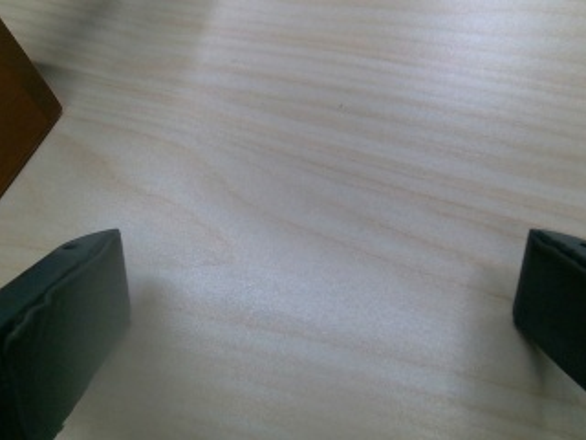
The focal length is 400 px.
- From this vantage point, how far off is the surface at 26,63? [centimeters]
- 10.7 centimeters
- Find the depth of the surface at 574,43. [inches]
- 5.6 inches
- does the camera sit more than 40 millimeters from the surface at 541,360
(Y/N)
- Y
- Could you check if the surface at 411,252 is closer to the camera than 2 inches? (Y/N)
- N
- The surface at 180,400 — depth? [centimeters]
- 8.9 centimeters
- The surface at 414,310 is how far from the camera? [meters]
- 0.098 meters
